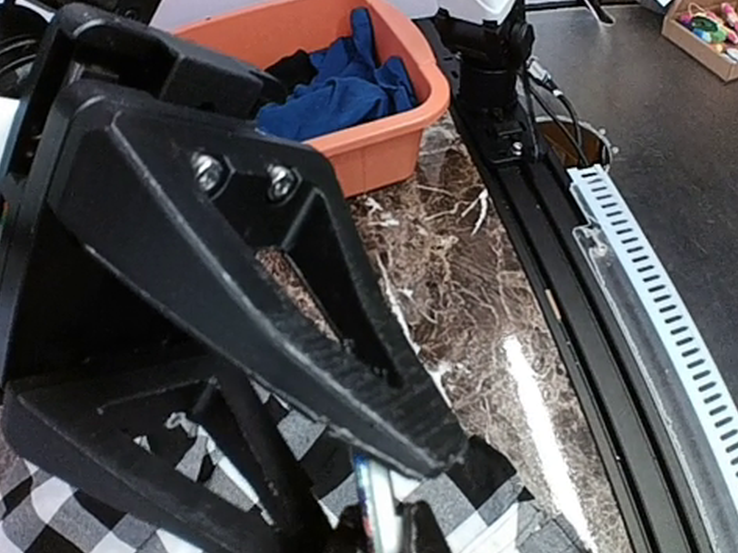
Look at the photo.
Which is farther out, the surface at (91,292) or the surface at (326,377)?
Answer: The surface at (91,292)
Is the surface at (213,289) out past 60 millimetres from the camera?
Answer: Yes
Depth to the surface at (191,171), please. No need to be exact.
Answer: 81 millimetres
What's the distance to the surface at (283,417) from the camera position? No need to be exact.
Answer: 377 millimetres
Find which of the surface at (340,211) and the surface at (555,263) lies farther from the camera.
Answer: The surface at (555,263)
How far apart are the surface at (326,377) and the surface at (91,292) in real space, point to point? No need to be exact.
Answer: 58 millimetres
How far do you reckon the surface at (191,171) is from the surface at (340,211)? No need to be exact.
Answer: 39 millimetres
